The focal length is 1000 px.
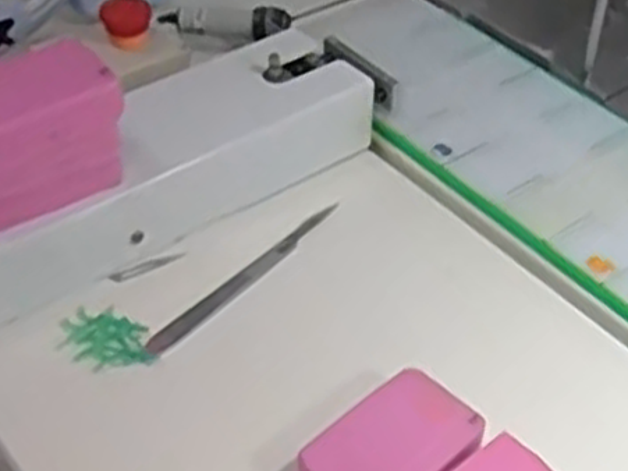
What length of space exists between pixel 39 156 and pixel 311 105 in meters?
0.153

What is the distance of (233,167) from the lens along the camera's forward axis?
0.510 m

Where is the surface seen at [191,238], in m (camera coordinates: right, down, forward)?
(-0.063, 0.002, 0.514)

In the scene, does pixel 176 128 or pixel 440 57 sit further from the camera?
pixel 440 57

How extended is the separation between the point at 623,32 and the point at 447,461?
1.240 feet

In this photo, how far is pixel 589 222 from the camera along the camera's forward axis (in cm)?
51.2

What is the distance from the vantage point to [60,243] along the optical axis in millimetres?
468

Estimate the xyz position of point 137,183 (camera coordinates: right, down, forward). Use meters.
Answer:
(-0.083, -0.025, 0.477)

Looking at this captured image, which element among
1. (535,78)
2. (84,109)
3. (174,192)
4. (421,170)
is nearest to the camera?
(84,109)

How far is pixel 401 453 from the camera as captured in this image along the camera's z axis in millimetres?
395

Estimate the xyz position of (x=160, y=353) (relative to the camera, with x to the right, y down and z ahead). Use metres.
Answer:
(-0.070, 0.054, 0.458)

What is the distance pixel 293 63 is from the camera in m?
0.562

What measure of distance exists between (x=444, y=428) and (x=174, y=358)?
13.0 cm

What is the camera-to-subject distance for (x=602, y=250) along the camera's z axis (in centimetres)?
49.6

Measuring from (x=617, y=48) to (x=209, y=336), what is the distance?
342mm

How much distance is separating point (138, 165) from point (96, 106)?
4.9cm

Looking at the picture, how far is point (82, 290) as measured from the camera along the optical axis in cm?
48.9

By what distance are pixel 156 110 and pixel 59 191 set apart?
0.085 m

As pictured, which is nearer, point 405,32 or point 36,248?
point 36,248

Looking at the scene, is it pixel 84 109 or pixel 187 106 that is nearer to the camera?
pixel 84 109

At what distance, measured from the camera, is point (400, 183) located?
0.543m

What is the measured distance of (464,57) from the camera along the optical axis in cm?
62.4

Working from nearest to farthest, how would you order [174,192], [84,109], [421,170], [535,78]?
[84,109], [174,192], [421,170], [535,78]
